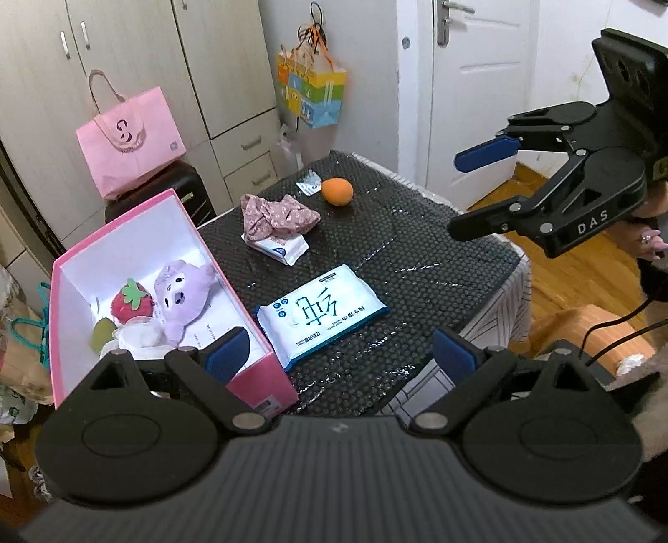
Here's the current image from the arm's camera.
[request] Checking: how far is pixel (168, 220) from my camera right now?
[reply] 38 centimeters
[request] Along the viewing direction, how far away is pixel (289, 71)?
[reply] 90 centimeters
[request] How far does pixel (247, 389) lie from the point of view of this shot?
[reply] 20 centimeters
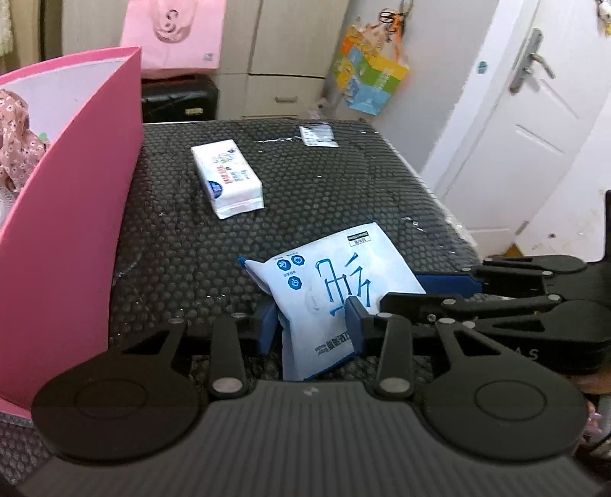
[request] Checking: how far is pixel (374, 218) from my camera right now?
[reply] 26 centimeters
[request] Along the viewing direction, how far away is pixel (482, 247)?
[reply] 120 centimeters
[request] How far does pixel (117, 174) lie from the point of view of this shot?
[reply] 17 centimeters
